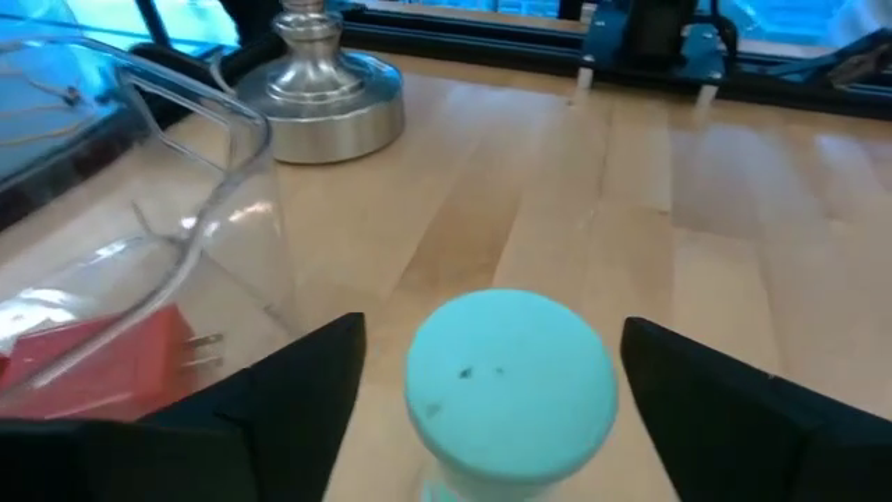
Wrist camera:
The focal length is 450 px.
Operator: what sideways move puts the gripper in line with the teal timer? I need it in mm. Digits only. Positive means right.
Robot: 2
